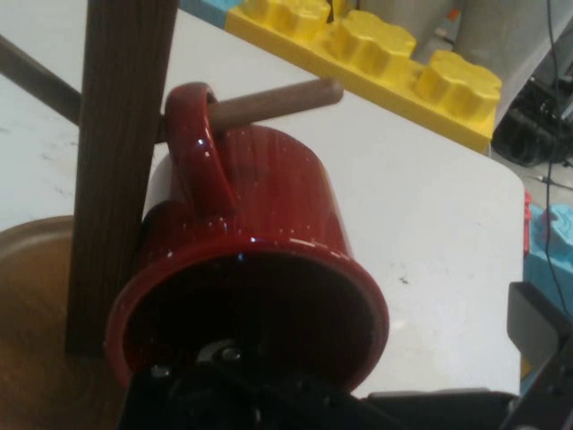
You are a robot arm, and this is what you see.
Seen from the camera, the low peg at (x=277, y=96) lies at a depth of 177 mm.
Depth-wise, of the spot at (x=479, y=285) and the spot at (x=373, y=376), the nearer is the spot at (x=373, y=376).
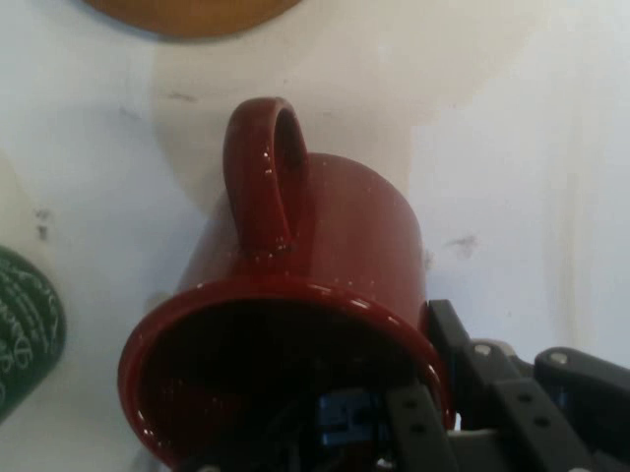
Seen from the camera, the spot at (x=337, y=84) lies at a depth of 248 mm.
Depth-wise, of the spot at (x=54, y=247) and the spot at (x=472, y=406), the nearer is the spot at (x=472, y=406).
